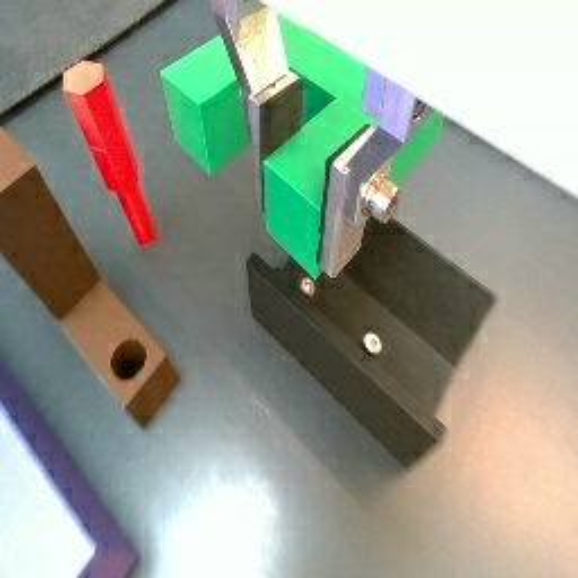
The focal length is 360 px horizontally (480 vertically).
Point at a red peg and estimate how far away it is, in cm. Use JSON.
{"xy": [86, 89], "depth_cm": 17.8}
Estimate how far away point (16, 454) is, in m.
0.15
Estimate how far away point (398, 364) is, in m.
0.22
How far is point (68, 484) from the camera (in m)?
0.17
